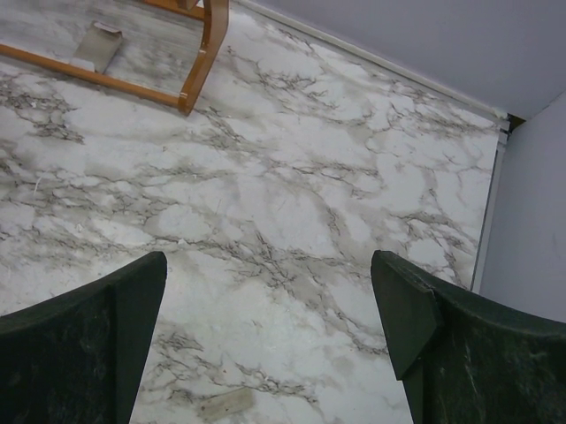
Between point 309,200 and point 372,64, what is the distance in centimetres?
28.0

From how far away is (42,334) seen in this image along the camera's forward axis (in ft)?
0.23

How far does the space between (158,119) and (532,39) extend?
0.54m

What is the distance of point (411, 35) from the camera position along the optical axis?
54.5cm

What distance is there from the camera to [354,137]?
0.53 m

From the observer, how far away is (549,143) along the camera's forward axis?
518mm

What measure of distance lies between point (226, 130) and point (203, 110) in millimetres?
46

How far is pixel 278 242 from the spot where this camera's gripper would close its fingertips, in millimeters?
302

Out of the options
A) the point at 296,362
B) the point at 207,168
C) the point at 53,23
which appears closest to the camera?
the point at 296,362

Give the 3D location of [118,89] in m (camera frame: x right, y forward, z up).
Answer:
(-0.235, 0.487, 0.175)

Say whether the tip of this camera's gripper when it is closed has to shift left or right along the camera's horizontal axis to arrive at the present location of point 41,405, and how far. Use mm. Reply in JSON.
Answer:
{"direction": "left", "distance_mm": 43}

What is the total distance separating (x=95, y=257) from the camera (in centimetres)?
41.1

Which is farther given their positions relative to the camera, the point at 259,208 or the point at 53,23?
the point at 53,23

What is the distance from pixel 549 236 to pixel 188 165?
0.48m

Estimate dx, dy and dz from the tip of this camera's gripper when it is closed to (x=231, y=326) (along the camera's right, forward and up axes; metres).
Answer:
(-0.056, 0.258, -0.114)

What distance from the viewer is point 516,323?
0.07m

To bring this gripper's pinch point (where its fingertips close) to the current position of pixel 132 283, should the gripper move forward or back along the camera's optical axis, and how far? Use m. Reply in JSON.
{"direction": "back", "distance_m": 0.036}

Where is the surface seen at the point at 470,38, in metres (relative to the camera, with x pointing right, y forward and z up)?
(0.279, 0.515, 0.262)

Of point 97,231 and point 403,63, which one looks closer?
point 97,231

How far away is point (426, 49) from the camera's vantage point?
21.89 inches

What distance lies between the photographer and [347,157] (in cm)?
51.0

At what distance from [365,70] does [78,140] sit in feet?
1.47

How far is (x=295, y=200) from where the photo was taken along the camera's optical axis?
475 millimetres

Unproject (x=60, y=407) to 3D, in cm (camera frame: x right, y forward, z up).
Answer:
(-5.0, 7.7, -4.3)

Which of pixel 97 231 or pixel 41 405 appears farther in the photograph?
pixel 97 231

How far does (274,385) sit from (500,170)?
481 mm

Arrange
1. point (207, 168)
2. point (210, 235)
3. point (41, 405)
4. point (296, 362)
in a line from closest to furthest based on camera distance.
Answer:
point (41, 405)
point (296, 362)
point (210, 235)
point (207, 168)
